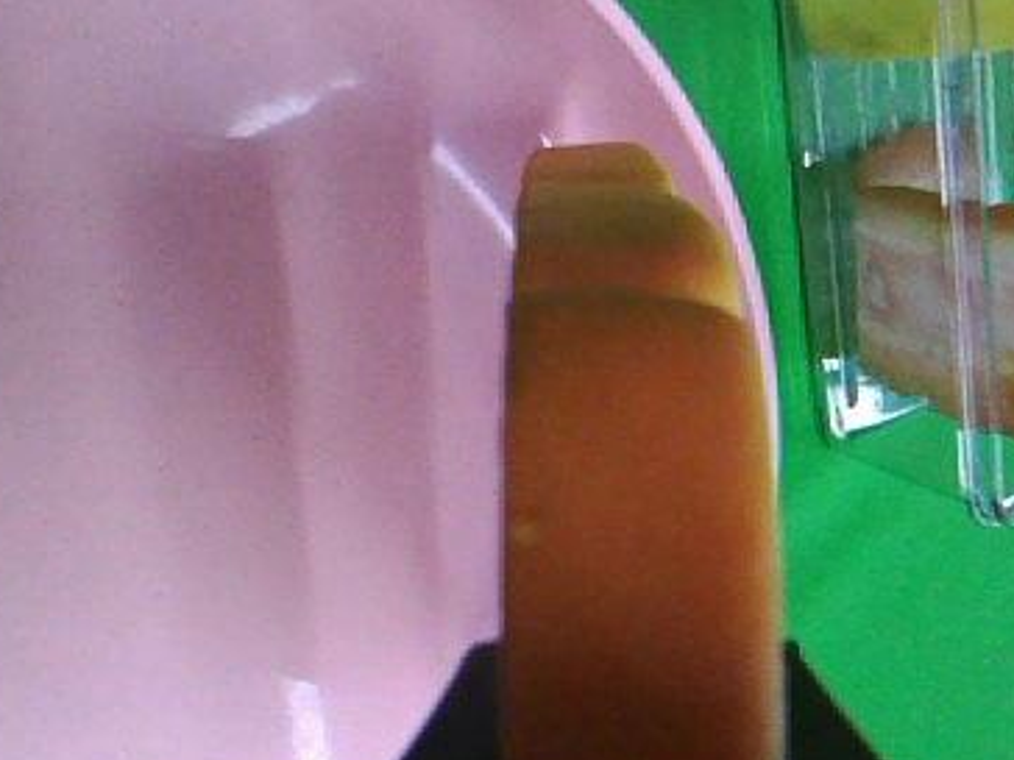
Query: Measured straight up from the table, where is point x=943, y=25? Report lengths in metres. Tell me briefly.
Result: Its height is 0.044 m.
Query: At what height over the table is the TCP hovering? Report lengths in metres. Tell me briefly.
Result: The drop is 0.114 m.
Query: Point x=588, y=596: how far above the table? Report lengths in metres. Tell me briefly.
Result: Its height is 0.140 m.
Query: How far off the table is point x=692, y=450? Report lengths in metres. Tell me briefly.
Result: It's 0.141 m up.
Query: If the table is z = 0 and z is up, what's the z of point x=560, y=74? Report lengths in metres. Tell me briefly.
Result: Its height is 0.024 m.
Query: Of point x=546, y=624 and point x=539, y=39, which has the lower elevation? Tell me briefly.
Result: Point x=539, y=39 is lower.
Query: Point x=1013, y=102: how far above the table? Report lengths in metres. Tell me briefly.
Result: It's 0.000 m up.
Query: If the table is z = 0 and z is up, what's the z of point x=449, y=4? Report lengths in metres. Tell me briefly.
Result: It's 0.020 m up.
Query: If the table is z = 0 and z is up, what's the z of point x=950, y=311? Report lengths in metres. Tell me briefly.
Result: It's 0.041 m up.
